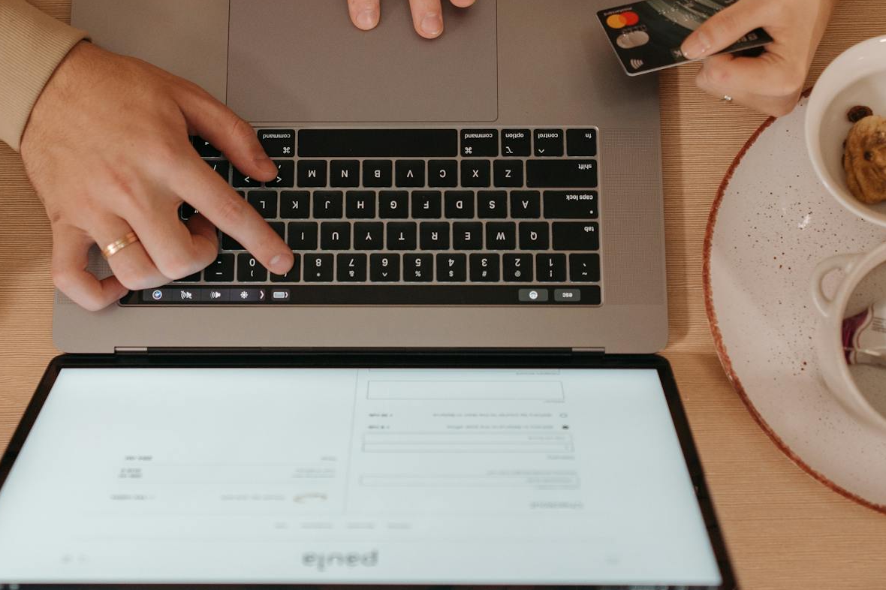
What's the camera depth reading for the silver laptop @ (404, 157)? [cm] Reply in plain English.
It's about 53.3 cm away.
In this picture, how far from the camera is the laptop @ (378, 329)? [cm] Reply in plain English.
Roughly 51.2 cm from the viewpoint.
Could you estimate how far the laptop keyboard @ (412, 219) is from the camera? [cm] Reply in plain English.
It's about 52.3 cm away.
Along whichever side is longest, how long is the laptop keyboard @ (412, 219)? [cm] Reply in plain English.
around 27.4 cm
Determine the distance from the silver laptop @ (404, 157) to the laptop @ (378, 329). [cm] Reply in plain English.
It comes to 10.0 cm.
